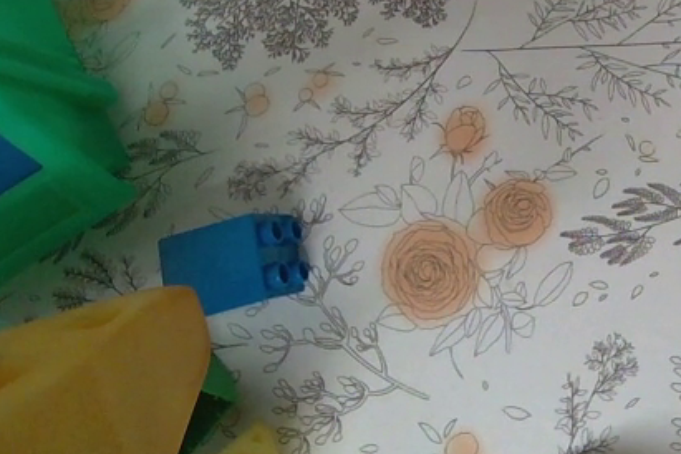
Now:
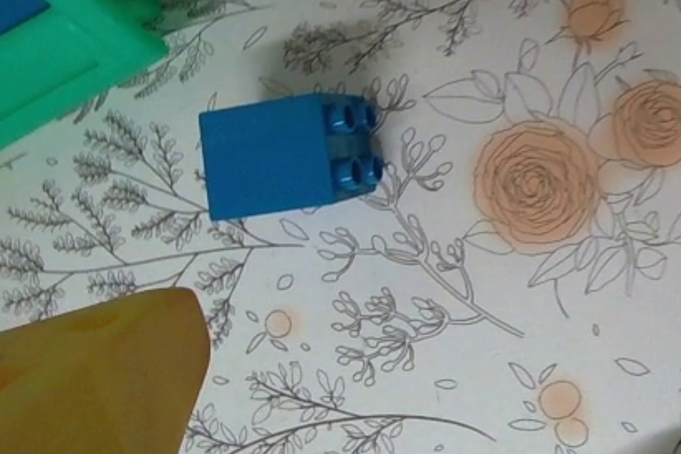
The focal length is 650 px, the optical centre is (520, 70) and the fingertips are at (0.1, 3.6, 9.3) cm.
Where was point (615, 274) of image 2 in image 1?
[496, 336]
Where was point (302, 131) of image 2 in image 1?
[239, 245]
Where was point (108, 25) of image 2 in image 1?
[86, 177]
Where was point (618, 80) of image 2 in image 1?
[486, 181]
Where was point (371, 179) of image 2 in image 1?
[298, 280]
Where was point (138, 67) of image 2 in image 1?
[109, 209]
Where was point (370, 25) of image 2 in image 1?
[294, 158]
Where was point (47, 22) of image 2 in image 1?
[39, 179]
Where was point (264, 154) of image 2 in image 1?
[210, 267]
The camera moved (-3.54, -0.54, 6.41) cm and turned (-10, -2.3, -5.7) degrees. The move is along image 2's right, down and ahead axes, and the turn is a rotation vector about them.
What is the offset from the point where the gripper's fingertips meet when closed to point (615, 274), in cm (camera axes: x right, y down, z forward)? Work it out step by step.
Match in image 1: (496, 336)
Lens distortion: small
Without the rotation = (496, 336) rotated by (10, 2.3, 5.7) degrees = (503, 209)
Shift in x = 503 - 615 = -112 px
Pixels from centre = 503 - 520 = -17 px
Depth = (focal length * move right - pixels from centre * move ahead) / shift = (650 * (-3.54) - (-17) * 6.41) / (-112) = (-2301 - (-108.97)) / (-112) = -2192.03 / (-112) = 19.6 cm
Right of the camera = (x - centre x) * depth / focal length = (615 - 520) * 19.6 / 650 = 2.9 cm
Down from the camera = (y - centre y) * depth / focal length = (274 - 70) * 19.6 / 650 = 6.2 cm
From the fingertips = (right, down, depth) - fingertips = (2.9, 6.2, 19.6) - (0.1, 3.6, 9.3) = (2.8, 2.6, 10.3) cm
Between the fingers? no
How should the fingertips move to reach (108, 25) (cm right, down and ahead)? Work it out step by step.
Match in image 1: (86, 177)
Lens distortion: small, but the shift is too small to rely on once the turn is undone
Estimated depth: about 18.2 cm
Right of the camera: about -11.7 cm
Down from the camera: about -1.3 cm
From the fingertips = (right, down, depth) - fingertips = (-11.7, -1.3, 18.2) - (0.1, 3.6, 9.3) = (-11.8, -4.9, 8.9) cm
Between the fingers? no
